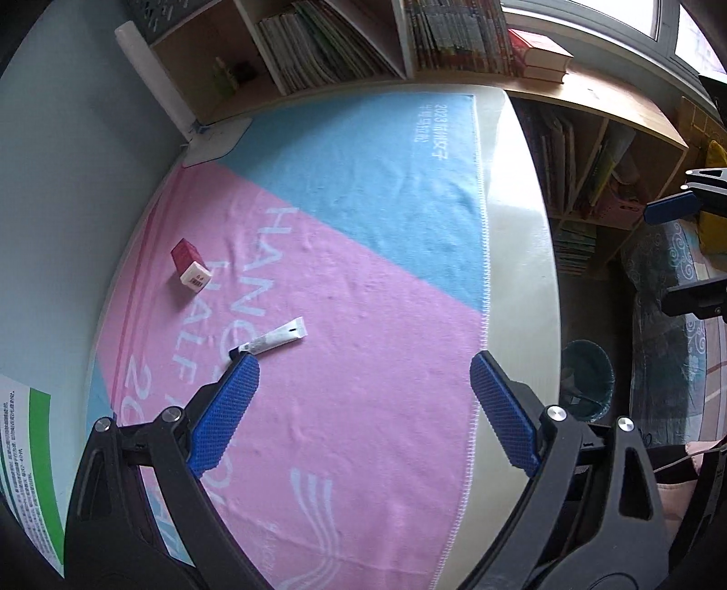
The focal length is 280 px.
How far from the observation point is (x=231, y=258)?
0.989ft

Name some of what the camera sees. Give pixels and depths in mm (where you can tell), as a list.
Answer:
- black cap [234,353]
- desk cloth [363,290]: 247 mm
- patterned bed [672,327]
- teal waste bin [586,381]: 613 mm

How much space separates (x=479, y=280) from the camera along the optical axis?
22.7 centimetres

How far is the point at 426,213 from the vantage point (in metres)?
0.265

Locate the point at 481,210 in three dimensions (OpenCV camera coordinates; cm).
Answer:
(11.6, -7.3, 25.4)

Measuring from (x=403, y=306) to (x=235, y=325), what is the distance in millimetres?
168

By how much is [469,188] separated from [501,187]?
3.6 cm

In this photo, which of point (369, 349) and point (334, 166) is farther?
point (334, 166)

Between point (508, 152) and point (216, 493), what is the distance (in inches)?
19.46

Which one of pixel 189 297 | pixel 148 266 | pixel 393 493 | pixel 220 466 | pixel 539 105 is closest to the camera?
pixel 393 493

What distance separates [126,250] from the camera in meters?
0.393

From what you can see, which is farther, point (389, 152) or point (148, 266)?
point (148, 266)

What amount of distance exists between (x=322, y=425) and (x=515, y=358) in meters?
0.164

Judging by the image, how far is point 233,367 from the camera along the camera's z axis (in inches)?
3.72

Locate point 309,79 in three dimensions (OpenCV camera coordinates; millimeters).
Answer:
(-108, -403, 437)

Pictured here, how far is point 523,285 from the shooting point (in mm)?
216

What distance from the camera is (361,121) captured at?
356mm

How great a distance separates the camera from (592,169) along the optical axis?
46.6 centimetres
